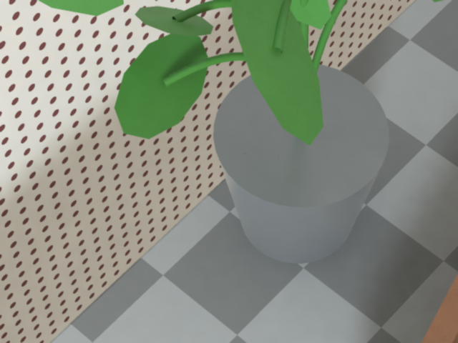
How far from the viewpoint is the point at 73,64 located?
0.978 m

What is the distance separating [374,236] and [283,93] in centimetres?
33.4

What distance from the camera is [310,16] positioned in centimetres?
63.1

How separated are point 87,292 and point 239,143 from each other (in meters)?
0.503

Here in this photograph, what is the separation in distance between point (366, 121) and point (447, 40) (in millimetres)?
157

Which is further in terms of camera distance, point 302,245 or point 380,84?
point 380,84

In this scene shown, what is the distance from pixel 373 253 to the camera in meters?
0.801

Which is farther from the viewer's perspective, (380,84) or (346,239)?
(380,84)

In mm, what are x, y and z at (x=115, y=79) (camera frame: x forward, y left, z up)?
(1037, 82, 67)

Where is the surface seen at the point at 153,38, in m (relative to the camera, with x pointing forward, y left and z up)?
(1.045, 0.055, 0.098)

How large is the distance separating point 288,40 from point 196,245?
0.322 m

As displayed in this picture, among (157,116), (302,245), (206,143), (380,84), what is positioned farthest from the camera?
(206,143)

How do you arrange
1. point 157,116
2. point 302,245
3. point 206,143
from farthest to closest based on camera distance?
1. point 206,143
2. point 302,245
3. point 157,116

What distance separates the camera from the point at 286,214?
0.732m

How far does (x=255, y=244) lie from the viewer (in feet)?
2.620

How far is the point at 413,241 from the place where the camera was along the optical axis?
2.642 ft

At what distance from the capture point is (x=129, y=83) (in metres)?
0.618

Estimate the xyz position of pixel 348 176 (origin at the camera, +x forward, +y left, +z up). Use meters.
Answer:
(0.731, -0.061, -0.003)

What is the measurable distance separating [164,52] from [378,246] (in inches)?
8.81

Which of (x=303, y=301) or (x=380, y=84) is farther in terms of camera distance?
(x=380, y=84)

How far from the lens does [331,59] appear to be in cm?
133.6

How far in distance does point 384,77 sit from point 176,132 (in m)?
0.331

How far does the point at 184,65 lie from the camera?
25.17 inches
